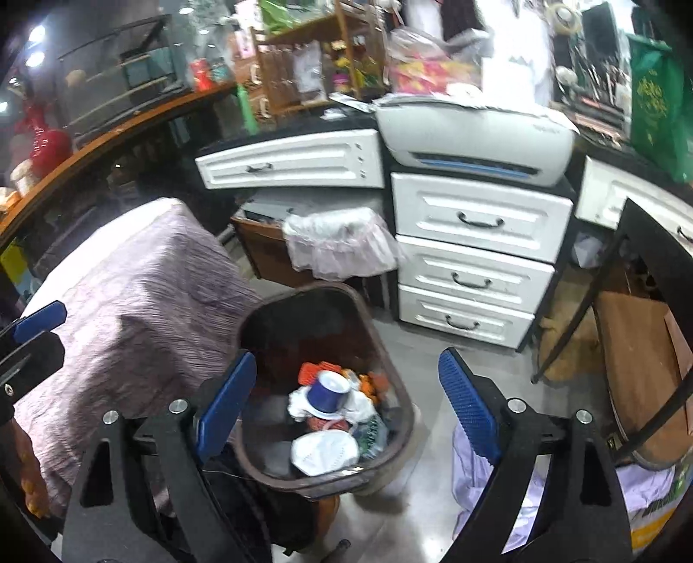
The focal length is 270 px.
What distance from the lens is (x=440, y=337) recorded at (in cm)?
93.0

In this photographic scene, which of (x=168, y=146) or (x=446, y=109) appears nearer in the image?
(x=446, y=109)

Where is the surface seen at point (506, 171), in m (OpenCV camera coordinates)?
(0.327, -0.221, 0.439)

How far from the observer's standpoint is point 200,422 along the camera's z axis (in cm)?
6.4

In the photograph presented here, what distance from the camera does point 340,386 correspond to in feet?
1.547

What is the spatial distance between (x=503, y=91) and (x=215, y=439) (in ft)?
1.874

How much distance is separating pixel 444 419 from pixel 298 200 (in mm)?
928

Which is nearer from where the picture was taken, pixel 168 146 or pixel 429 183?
pixel 429 183

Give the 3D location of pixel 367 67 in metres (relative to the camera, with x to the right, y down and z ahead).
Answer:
(0.069, -0.704, 0.672)

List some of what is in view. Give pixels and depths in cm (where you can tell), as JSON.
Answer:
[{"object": "blue paper cup", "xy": [327, 392], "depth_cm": 45.3}, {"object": "white mask", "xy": [322, 453], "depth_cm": 37.3}, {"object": "dark brown trash bin", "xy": [259, 320], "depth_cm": 43.3}, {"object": "lilac cloth", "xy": [484, 476], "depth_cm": 49.9}, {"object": "pink-purple cover", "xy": [129, 303], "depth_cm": 21.4}, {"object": "folding chair", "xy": [640, 346]}]

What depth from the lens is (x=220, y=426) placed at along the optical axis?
0.238ft

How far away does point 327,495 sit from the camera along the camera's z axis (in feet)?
0.689

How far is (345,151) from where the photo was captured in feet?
1.973

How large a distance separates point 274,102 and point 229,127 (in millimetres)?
586

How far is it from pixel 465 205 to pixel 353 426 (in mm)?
528

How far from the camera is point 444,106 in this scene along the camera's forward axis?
0.391m

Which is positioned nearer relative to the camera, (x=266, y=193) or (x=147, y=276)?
(x=147, y=276)

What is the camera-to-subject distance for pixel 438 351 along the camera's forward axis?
2.921 feet
